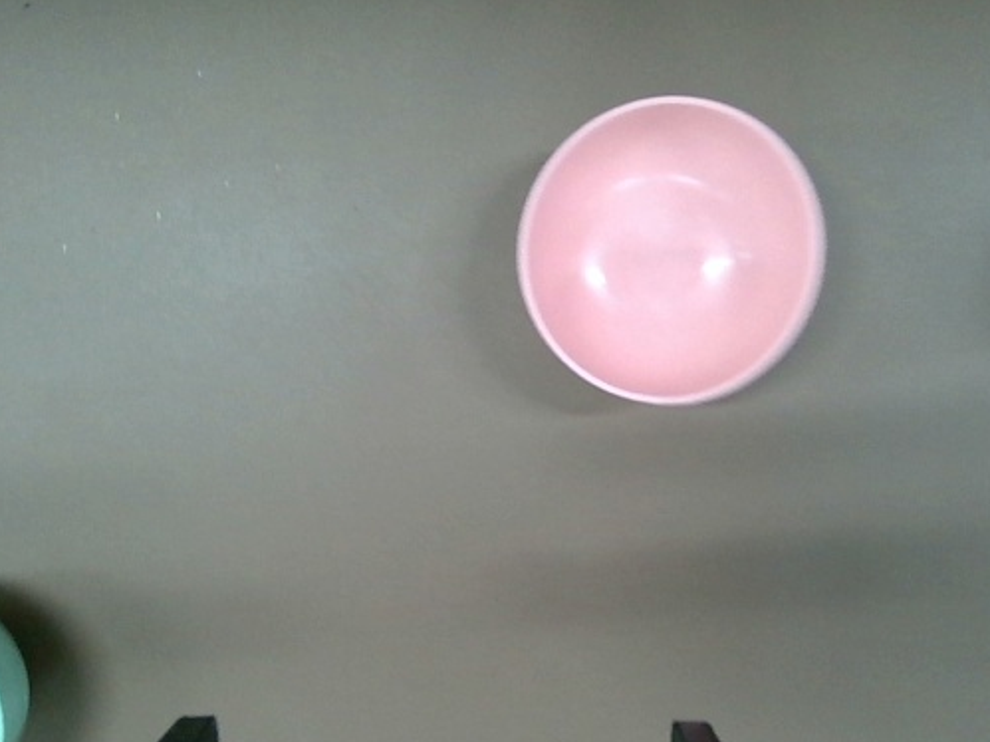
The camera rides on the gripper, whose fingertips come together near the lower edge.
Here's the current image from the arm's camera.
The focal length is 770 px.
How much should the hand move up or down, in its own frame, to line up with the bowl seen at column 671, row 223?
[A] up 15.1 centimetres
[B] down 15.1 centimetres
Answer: A
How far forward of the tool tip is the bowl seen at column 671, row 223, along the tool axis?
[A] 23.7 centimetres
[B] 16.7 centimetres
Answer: A
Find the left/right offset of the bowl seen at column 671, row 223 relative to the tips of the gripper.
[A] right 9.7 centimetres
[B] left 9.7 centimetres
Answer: A
